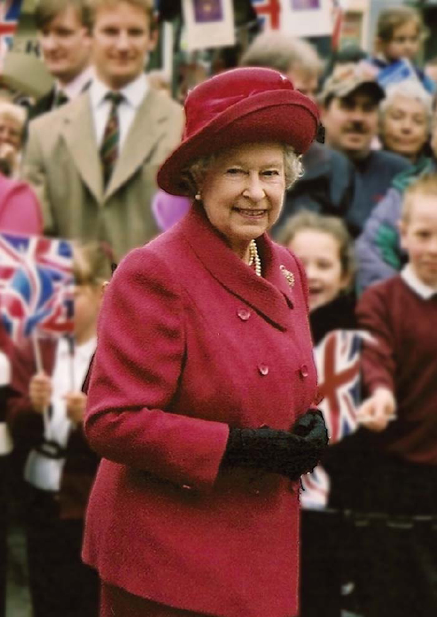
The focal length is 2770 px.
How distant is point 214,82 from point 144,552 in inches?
38.1

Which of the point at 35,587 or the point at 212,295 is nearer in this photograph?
the point at 212,295

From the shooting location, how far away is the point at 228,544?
562 centimetres

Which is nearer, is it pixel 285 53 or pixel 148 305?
pixel 148 305

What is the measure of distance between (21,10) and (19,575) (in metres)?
2.16

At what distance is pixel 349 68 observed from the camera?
10.5m

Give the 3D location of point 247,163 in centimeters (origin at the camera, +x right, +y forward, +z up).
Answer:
(6, 557, 29)

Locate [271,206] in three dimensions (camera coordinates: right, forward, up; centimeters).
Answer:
(11, 567, 21)

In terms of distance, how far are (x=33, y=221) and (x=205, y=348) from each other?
15.6 ft

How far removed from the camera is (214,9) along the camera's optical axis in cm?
1024

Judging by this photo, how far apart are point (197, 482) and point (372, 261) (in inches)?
195

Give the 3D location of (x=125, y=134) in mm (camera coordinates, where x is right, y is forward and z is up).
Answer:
(-343, 10234, 645)

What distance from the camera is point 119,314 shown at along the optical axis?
5527 mm

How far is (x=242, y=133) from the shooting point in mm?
5469

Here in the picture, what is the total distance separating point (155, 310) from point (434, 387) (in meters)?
4.75

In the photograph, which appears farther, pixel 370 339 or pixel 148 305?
pixel 370 339

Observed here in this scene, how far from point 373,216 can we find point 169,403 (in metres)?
4.88

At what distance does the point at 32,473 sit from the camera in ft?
33.5

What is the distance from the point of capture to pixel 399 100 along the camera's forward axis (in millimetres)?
10695

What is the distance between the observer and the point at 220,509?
18.5 feet

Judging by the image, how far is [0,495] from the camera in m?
9.95
